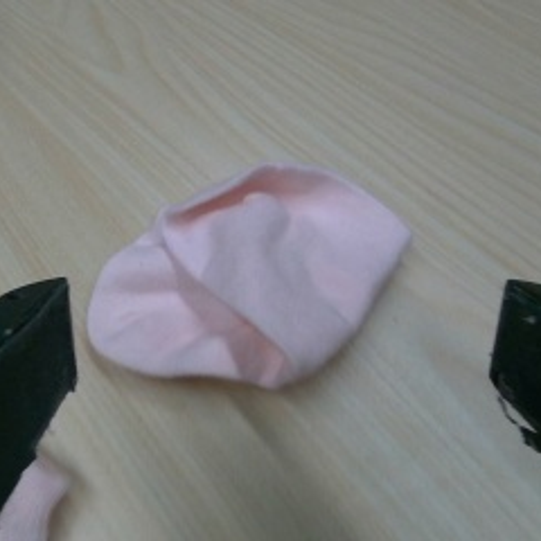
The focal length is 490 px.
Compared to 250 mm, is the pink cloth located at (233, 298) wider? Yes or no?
No.
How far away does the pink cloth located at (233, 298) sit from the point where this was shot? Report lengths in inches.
About 6.1 in.
